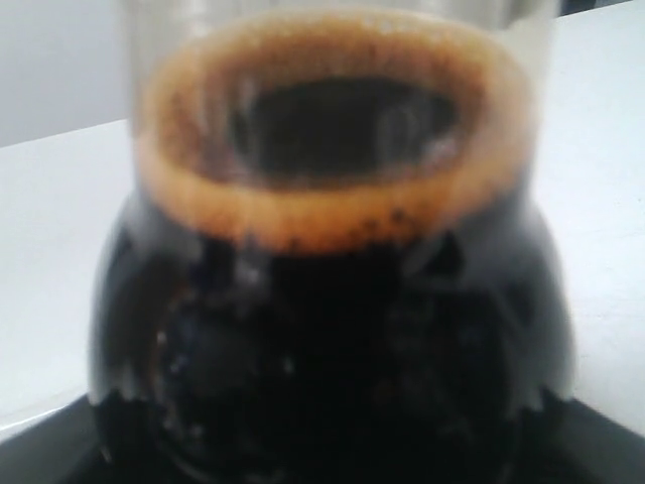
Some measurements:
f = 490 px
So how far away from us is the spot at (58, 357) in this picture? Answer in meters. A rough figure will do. 0.27 metres
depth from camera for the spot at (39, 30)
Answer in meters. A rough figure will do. 0.58 metres
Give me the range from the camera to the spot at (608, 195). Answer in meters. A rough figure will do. 0.34 metres
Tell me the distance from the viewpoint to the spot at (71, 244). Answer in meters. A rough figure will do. 0.33 metres
